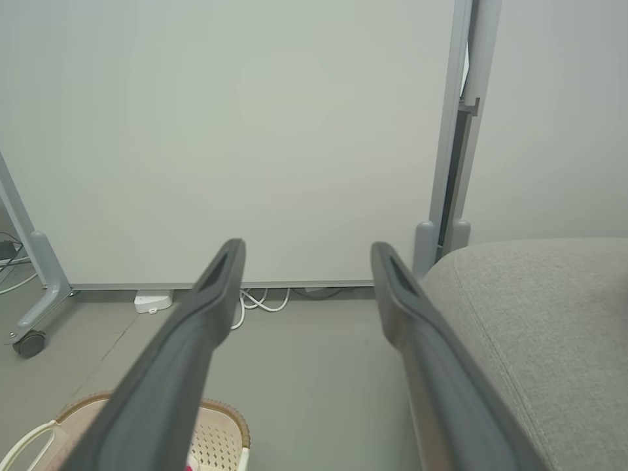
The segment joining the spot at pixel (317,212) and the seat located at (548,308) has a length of 49.4 cm.
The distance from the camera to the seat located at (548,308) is 30.4 cm.
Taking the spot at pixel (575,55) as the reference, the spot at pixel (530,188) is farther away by 13.0 cm.
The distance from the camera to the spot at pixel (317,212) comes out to 72.9 cm.
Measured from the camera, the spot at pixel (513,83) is 58.3 cm away.
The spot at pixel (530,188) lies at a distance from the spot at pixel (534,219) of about 8.0 cm.
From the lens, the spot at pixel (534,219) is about 71.7 cm away.
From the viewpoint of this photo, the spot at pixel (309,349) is 72.9 cm away.
